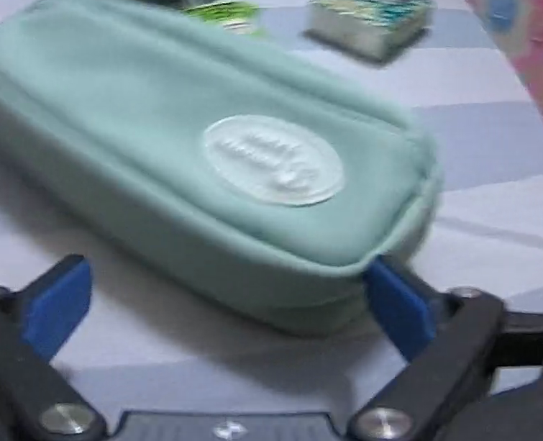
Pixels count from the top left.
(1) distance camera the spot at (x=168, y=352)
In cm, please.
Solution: 18 cm or so.
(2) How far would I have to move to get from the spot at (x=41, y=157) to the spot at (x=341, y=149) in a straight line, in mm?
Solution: About 116 mm apart.
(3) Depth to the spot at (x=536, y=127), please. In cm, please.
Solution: It's about 29 cm away.
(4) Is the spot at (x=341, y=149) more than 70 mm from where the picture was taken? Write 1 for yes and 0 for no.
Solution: 1
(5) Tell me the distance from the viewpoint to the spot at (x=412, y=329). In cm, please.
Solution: It's about 12 cm away.
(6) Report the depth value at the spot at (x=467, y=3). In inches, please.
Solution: The camera is 15 in from the spot at (x=467, y=3).
